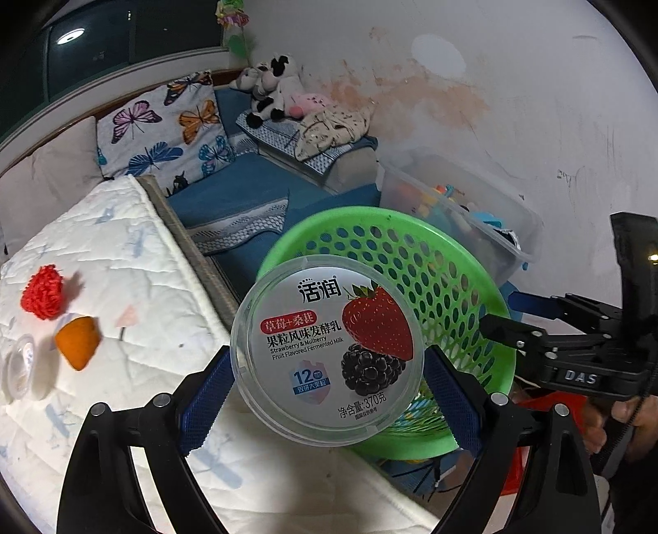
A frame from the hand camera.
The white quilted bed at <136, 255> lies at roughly 8.6 in from the camera.
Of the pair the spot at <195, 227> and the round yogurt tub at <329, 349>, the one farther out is the spot at <195, 227>.
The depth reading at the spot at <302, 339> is 3.9 in.
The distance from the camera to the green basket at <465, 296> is 11.3 in.
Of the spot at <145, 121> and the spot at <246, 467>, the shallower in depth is the spot at <246, 467>.
